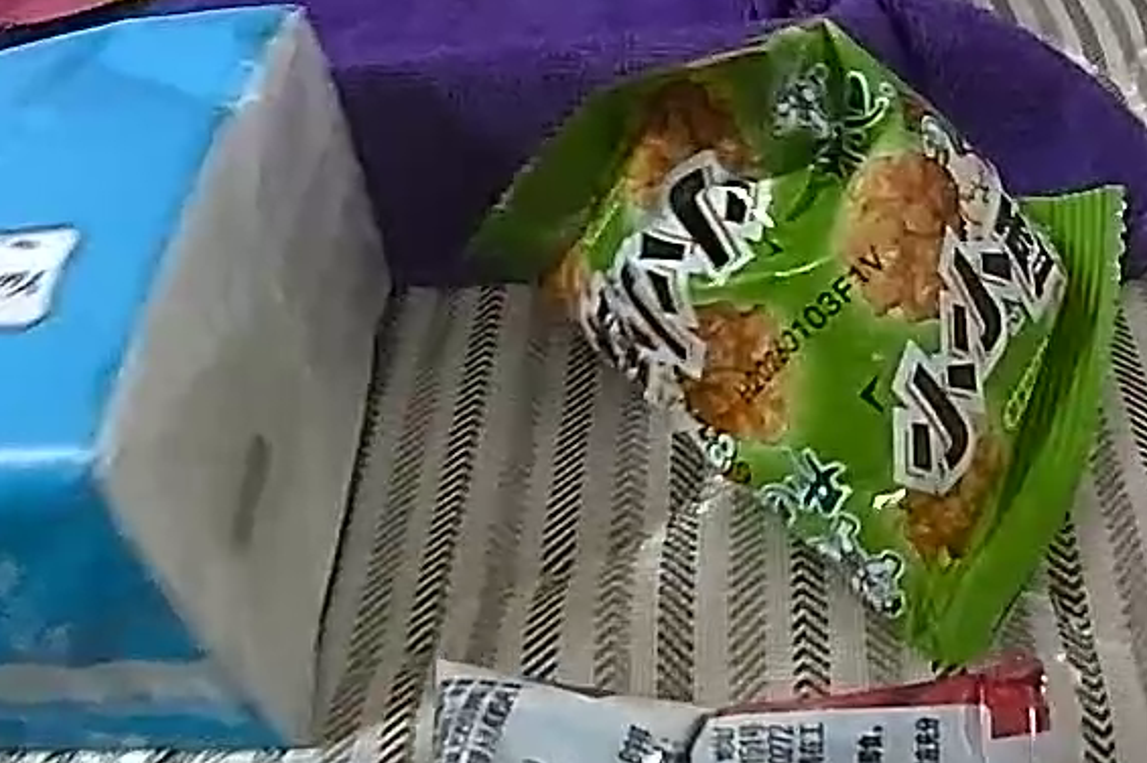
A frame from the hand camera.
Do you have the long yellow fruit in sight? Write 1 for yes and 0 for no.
0

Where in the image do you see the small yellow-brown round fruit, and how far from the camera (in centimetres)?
no small yellow-brown round fruit in this image

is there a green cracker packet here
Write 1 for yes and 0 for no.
1

